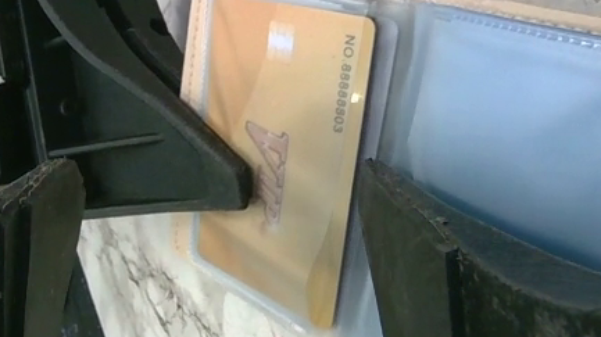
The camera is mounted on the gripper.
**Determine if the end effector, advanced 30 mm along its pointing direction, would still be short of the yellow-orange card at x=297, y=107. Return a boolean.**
False

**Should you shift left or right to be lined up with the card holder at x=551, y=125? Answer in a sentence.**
With respect to the fingers, the card holder at x=551, y=125 is located on the right.

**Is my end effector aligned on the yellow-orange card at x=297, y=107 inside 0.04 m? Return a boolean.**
True

